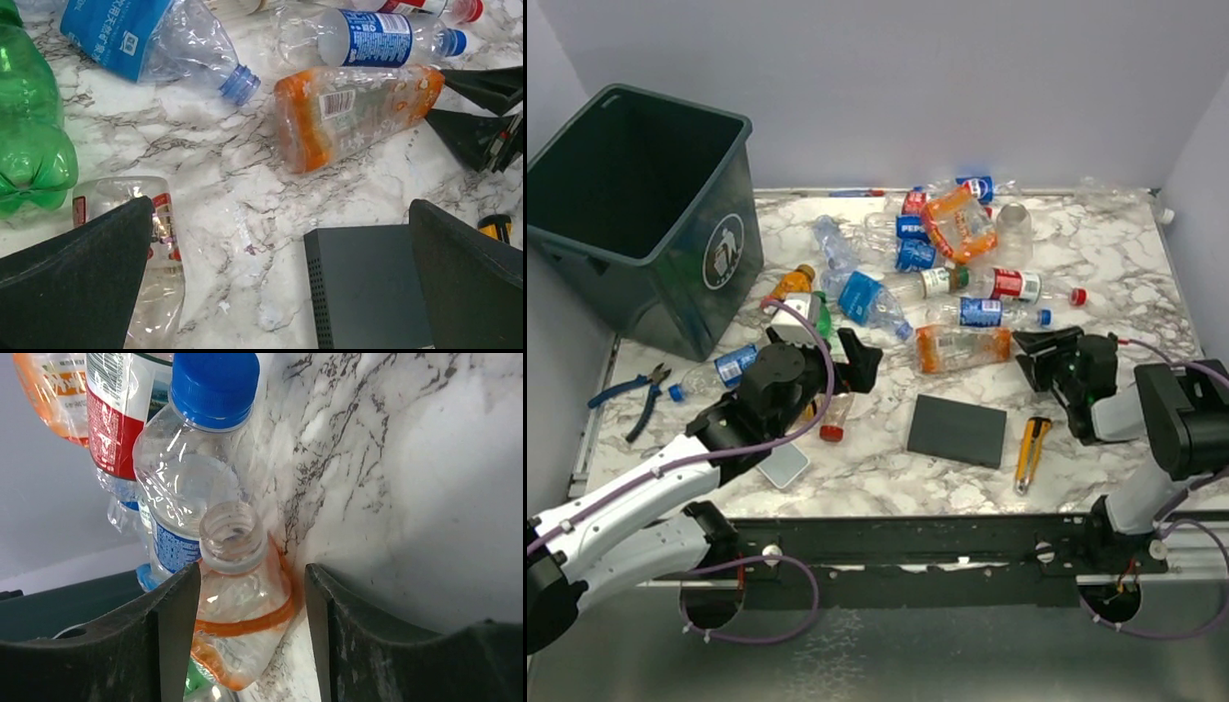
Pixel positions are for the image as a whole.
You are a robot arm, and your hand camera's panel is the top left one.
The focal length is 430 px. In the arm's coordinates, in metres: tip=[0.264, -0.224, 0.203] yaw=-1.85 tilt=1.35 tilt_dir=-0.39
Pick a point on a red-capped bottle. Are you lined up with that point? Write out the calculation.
Red-capped bottle: at (148, 303)
Going straight down, the gripper lands at: (189, 278)
Offset right in the image ≈ -0.023 m
Offset up in the image ≈ -0.016 m
Image right, in the arm's axes = (cos(yaw), sin(yaw)) = (cos(-1.85), sin(-1.85)) = (-0.276, -0.961)
Image up, in the arm's axes = (-sin(yaw), cos(yaw)) = (0.961, -0.276)
Move = offset right * image right + offset up * image up = -0.023 * (-0.276, -0.961) + (-0.016) * (0.961, -0.276) = (-0.009, 0.027) m
Goal = tip + move = (0.264, -0.224) + (-0.009, 0.027) = (0.255, -0.197) m
Length of the move = sqrt((-0.009)^2 + 0.027^2) = 0.028 m
Lined up (within 0.02 m)? 0.028 >= 0.02, so no
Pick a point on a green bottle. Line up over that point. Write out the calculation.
Green bottle: at (5, 127)
Going straight down, the gripper lands at: (189, 278)
Offset right in the image ≈ -0.114 m
Offset up in the image ≈ 0.069 m
Image right, in the arm's axes = (cos(yaw), sin(yaw)) = (cos(-1.85), sin(-1.85)) = (-0.276, -0.961)
Image up, in the arm's axes = (-sin(yaw), cos(yaw)) = (0.961, -0.276)
Move = offset right * image right + offset up * image up = -0.114 * (-0.276, -0.961) + 0.069 * (0.961, -0.276) = (0.098, 0.091) m
Goal = tip + move = (0.264, -0.224) + (0.098, 0.091) = (0.362, -0.133) m
Length of the move = sqrt(0.098^2 + 0.091^2) = 0.134 m
Lined up to begin with (within 0.02 m)? 0.134 >= 0.02, so no
